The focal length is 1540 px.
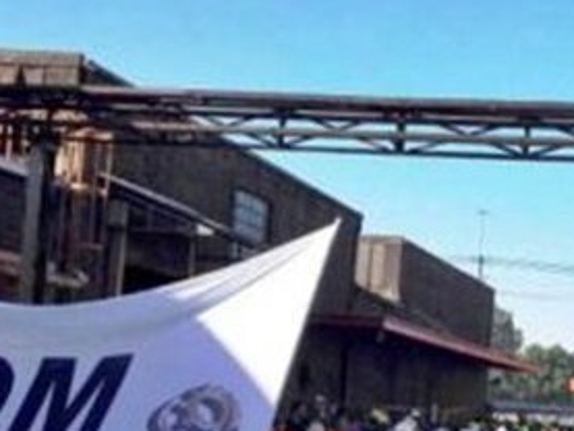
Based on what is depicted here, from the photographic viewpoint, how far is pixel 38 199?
15116 mm

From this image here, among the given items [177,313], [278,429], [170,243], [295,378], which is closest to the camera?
[177,313]

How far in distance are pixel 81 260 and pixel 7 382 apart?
1460cm

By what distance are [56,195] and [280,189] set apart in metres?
14.8

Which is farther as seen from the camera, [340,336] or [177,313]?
[340,336]

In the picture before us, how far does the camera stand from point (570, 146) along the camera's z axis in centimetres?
1862

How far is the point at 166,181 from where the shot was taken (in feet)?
94.8

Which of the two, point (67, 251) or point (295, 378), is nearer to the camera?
point (67, 251)

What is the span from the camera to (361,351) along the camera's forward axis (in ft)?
125

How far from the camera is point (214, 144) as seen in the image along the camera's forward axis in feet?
72.7

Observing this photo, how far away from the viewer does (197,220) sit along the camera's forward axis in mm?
26009

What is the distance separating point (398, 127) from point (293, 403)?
1224 centimetres

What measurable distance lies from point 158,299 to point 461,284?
48320 millimetres

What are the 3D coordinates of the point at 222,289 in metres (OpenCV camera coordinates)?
(-0.39, 0.45, 9.34)

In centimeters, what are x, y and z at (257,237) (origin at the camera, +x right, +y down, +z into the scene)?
(-64, 49, 3415)

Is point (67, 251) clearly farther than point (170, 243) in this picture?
No

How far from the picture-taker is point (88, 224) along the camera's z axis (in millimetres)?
23645

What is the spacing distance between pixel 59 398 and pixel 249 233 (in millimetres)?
24878

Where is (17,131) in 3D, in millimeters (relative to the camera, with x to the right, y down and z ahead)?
(-3704, -1147, 21293)

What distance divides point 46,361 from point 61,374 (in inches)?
4.4

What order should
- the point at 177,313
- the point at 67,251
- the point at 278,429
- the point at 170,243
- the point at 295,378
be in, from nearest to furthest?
the point at 177,313
the point at 278,429
the point at 67,251
the point at 170,243
the point at 295,378

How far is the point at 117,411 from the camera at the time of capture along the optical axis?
29.3 feet

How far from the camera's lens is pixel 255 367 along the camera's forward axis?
9.10 m
